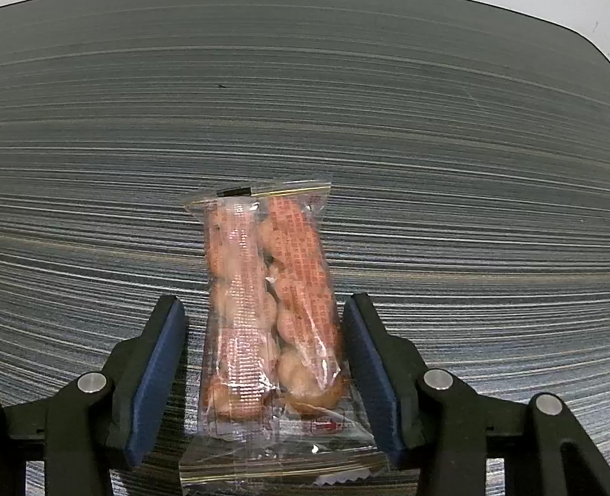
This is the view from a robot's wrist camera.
depth order the point at (312, 229) vs the point at (73, 192) - farther: The point at (73, 192).
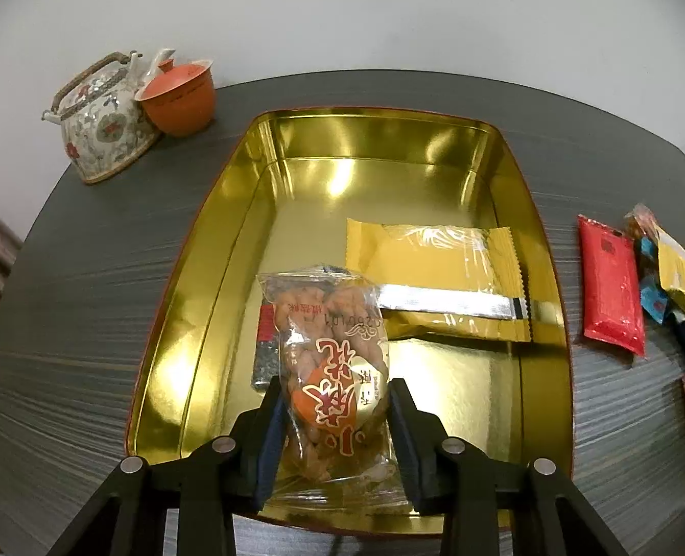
depth order the point at (307, 307) vs the point at (227, 445) - farther: The point at (307, 307).
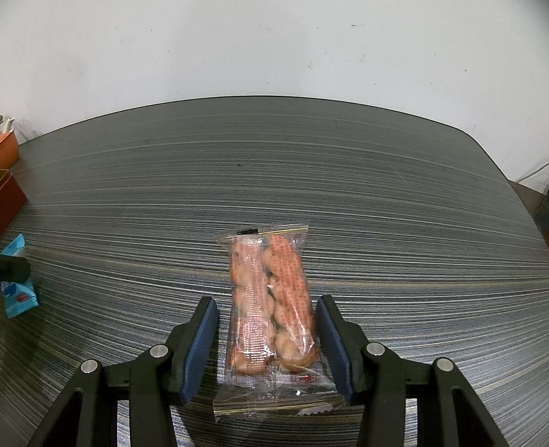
depth order the point at (328, 239) vs the point at (286, 389) - farther: The point at (328, 239).
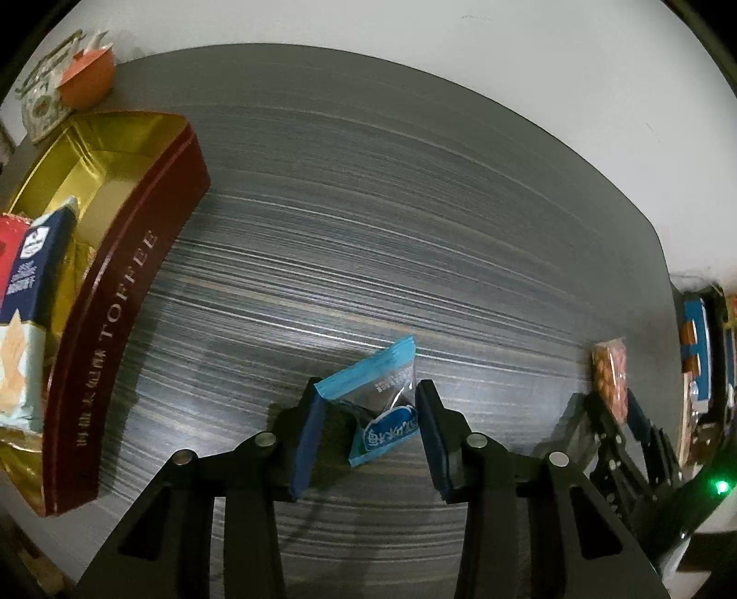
depth order the point at (344, 380) vs the point at (486, 105) - farther: The point at (486, 105).
